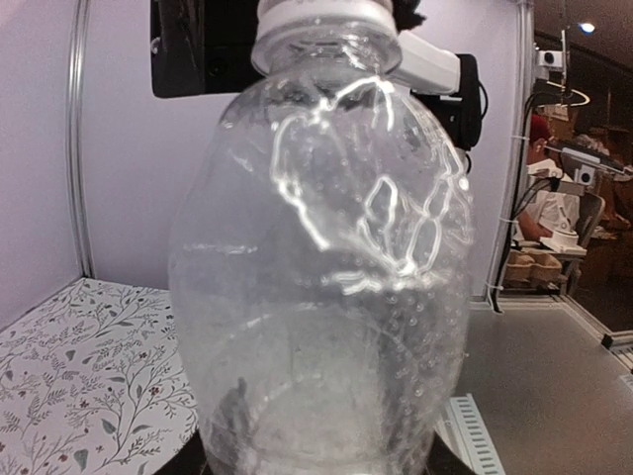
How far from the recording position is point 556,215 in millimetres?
1066

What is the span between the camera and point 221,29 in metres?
0.12

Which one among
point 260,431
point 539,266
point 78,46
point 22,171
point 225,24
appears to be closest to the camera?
point 260,431

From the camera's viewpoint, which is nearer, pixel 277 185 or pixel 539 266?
pixel 277 185

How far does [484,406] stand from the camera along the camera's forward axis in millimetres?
397

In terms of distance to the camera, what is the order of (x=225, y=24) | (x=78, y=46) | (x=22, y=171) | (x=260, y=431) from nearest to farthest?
(x=260, y=431)
(x=225, y=24)
(x=22, y=171)
(x=78, y=46)

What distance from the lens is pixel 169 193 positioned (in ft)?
2.31

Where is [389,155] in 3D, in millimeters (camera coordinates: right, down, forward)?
(15, -15, 63)

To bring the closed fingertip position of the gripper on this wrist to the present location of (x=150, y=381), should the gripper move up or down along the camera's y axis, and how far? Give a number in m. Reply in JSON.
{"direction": "down", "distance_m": 0.164}

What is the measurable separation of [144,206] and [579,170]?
1031mm

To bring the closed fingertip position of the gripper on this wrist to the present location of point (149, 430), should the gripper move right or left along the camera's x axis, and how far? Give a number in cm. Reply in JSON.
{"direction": "left", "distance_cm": 20.2}

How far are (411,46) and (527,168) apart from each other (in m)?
0.48

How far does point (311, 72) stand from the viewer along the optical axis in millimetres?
66

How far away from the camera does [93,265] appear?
77.3 cm

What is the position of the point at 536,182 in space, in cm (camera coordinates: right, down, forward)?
(48.6, -11.1, 62.0)

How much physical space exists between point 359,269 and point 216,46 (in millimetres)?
111

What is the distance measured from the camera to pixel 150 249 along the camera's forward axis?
74.6 cm

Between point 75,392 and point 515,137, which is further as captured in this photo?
point 515,137

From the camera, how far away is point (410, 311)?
57 mm

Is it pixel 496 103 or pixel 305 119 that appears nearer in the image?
pixel 305 119

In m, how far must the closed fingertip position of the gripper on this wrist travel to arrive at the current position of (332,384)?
0.05

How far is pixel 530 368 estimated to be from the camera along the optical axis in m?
0.47

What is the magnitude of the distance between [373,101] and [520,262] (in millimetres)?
890

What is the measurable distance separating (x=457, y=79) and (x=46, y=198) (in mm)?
841

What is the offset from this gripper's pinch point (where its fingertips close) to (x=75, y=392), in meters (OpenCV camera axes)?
(-0.340, 0.175, 0.268)

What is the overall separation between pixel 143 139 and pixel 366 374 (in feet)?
2.52

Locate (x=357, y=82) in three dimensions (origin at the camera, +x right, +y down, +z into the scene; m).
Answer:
(0.009, -0.032, 0.066)
